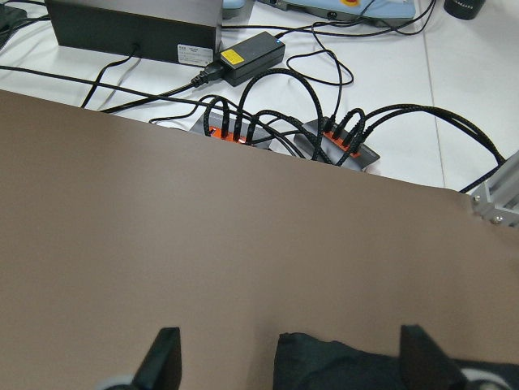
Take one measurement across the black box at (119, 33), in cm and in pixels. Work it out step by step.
True span ≈ 22.0 cm
Edges: (55, 33), (220, 33)
Span in pixels = 220 - 55 = 165 px
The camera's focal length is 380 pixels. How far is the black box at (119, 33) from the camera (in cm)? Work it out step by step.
Distance = focal length * true span / span in pixels = 380 * 22.0 / 165 = 50.7 cm
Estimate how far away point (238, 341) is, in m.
0.27
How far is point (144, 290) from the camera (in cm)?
27.8
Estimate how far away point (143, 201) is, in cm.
32.4
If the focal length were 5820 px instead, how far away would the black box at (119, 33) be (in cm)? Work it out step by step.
Distance = focal length * true span / span in pixels = 5820 * 22.0 / 165 = 776.0 cm
